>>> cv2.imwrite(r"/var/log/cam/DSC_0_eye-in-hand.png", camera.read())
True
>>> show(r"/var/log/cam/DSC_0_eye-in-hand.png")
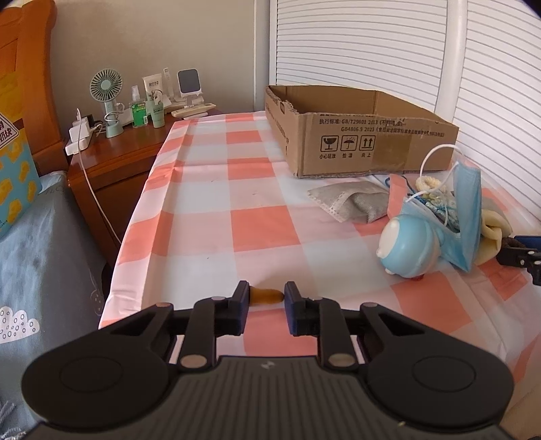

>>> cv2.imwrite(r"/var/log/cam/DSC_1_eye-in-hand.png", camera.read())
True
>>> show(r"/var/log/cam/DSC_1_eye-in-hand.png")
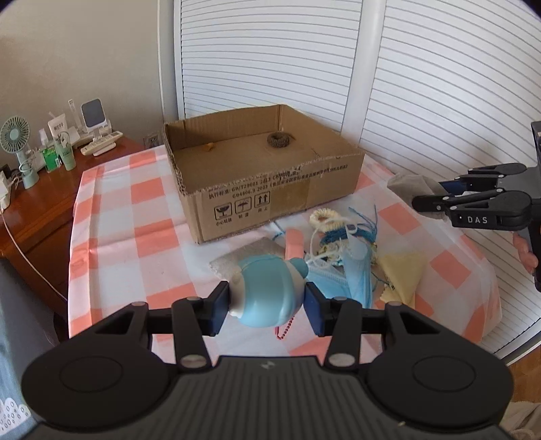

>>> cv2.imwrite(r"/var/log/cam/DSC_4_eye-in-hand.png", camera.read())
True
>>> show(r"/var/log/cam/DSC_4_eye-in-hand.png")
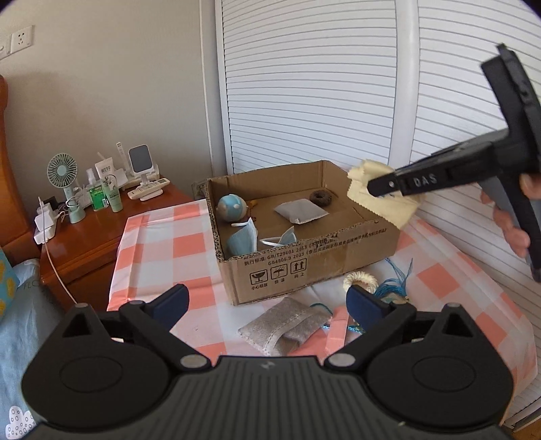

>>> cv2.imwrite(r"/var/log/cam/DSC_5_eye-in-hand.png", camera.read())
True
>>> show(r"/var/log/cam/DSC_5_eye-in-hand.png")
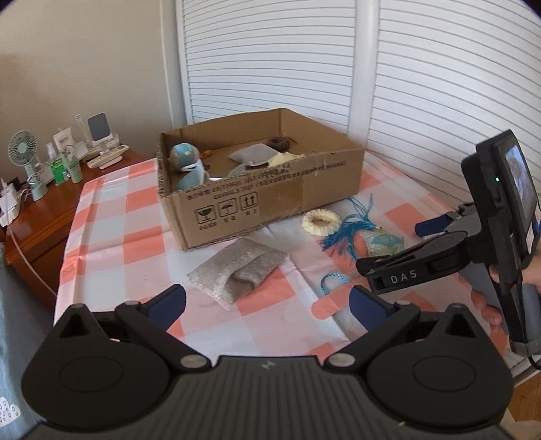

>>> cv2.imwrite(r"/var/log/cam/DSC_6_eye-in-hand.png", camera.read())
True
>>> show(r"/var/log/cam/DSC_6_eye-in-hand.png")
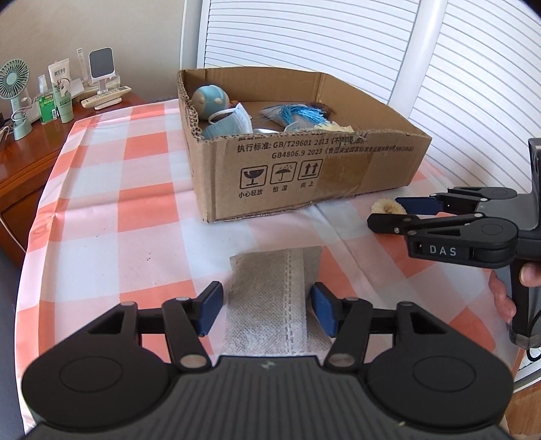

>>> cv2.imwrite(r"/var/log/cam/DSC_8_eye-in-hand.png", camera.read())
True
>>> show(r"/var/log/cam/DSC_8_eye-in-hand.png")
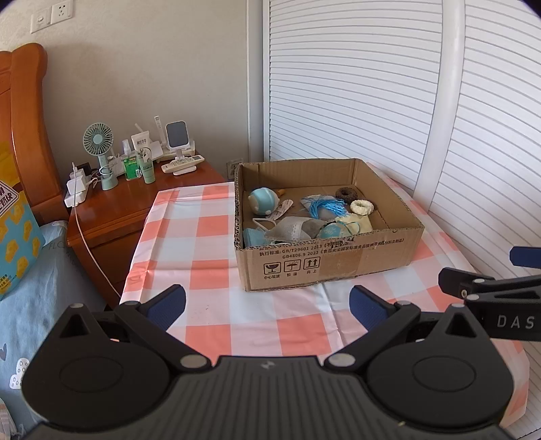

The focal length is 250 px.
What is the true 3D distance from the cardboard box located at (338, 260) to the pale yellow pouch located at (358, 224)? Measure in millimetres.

102 mm

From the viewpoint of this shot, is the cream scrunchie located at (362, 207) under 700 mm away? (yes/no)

Yes

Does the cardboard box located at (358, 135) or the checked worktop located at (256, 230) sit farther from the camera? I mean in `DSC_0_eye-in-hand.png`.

The cardboard box

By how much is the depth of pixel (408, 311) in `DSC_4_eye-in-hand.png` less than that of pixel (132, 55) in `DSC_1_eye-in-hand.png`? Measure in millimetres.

610 mm

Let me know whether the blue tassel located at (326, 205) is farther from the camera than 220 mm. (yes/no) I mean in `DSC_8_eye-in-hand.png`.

Yes

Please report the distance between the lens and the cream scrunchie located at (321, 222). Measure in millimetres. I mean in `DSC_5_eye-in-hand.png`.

309 mm

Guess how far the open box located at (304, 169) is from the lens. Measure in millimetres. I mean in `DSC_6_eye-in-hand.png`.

195 mm

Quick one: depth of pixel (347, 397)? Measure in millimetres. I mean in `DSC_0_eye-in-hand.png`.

46 mm

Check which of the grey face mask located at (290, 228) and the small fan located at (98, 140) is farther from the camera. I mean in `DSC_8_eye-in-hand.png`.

The small fan

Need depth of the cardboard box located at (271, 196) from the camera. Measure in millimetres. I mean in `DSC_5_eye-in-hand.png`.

281 mm

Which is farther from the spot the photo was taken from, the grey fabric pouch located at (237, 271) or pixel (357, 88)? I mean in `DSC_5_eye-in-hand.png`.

Pixel (357, 88)

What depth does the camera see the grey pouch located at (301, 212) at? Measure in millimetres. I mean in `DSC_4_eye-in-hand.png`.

412 mm

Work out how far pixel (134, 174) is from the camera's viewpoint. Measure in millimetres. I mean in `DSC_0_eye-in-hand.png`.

532 mm

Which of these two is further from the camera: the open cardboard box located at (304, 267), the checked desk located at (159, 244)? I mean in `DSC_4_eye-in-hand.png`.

The checked desk

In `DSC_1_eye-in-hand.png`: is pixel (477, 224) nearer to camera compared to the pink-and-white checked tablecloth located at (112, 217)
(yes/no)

Yes

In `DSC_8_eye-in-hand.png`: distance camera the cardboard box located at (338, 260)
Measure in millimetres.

306 mm

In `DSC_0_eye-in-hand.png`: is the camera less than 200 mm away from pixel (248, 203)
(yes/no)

No

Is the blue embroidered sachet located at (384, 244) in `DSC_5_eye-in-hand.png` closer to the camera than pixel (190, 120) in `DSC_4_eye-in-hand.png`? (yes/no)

Yes

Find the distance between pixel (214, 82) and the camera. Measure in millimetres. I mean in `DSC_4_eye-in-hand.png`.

918 mm

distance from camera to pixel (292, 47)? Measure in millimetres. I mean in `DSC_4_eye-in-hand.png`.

602 mm

